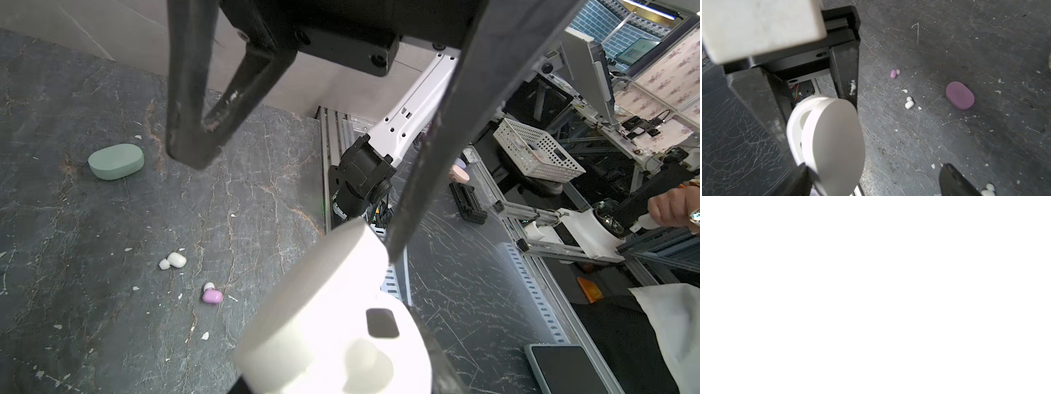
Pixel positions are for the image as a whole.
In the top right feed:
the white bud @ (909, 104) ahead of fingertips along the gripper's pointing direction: 10.0 in
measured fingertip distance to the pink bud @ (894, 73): 13.3 in
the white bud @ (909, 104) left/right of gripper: Right
